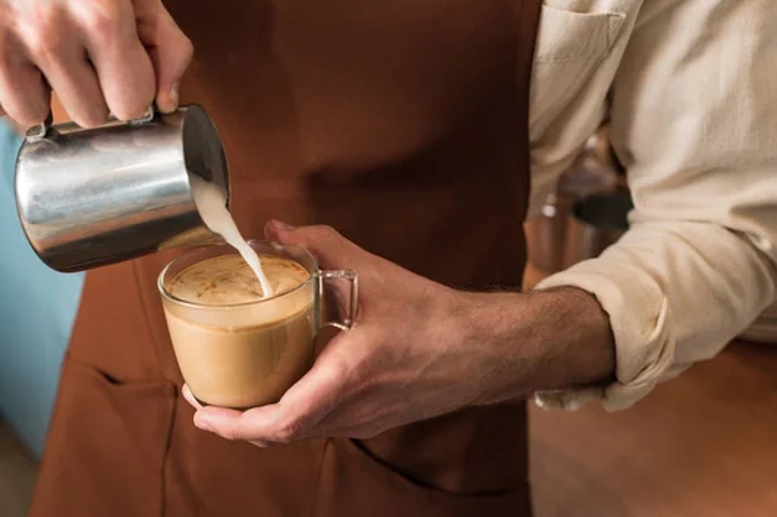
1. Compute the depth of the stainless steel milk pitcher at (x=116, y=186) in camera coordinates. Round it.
Roughly 55 centimetres.
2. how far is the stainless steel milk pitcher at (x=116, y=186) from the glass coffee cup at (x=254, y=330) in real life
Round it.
Looks like 9 centimetres.
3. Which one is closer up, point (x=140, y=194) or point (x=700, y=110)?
Point (x=140, y=194).
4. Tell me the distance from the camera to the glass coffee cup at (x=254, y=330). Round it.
Roughly 57 centimetres from the viewpoint.
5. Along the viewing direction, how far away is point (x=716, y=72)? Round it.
64 centimetres or so.
